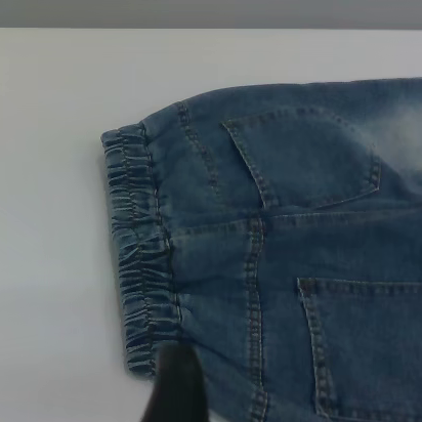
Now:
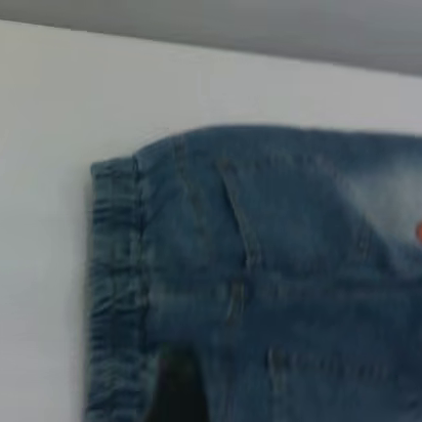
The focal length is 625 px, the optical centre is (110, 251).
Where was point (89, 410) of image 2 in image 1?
[129, 347]
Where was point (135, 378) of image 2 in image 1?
[170, 314]
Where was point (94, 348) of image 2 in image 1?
[126, 293]
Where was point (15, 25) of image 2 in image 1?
[19, 33]
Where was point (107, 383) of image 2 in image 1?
[142, 322]
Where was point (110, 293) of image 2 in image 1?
[134, 242]
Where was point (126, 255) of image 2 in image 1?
[145, 209]
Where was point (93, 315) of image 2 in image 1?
[121, 264]
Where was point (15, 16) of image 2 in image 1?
[18, 29]
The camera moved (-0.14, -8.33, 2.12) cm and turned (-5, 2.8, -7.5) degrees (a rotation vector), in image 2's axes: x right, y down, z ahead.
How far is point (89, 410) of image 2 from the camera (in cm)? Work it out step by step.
In image 1: (129, 347)
Lens distortion: small
With the camera's turn undone = (129, 347) rotated by (5, -2.8, 7.5) degrees = (89, 292)
Shift in y = 292 − 410 = -118 px
Pixels from centre = 292 − 251 = 41 px
Depth = (focal length × move down − pixels from centre × move ahead) / shift = (625 × (-8.33) − 41 × 2.12) / (-118) = (-5206.25 − 86.92) / (-118) = -5293.17 / (-118) = 44.9 cm
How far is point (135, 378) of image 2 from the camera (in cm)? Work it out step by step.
In image 1: (170, 314)
Lens distortion: small
With the camera's turn undone = (170, 314) rotated by (5, -2.8, 7.5) degrees = (134, 265)
Shift in y = 265 − 378 = -113 px
Pixels from centre = 265 − 251 = 14 px
Depth = (focal length × move down − pixels from centre × move ahead) / shift = (625 × (-8.33) − 14 × 2.12) / (-113) = (-5206.25 − 29.68) / (-113) = -5235.93 / (-113) = 46.3 cm
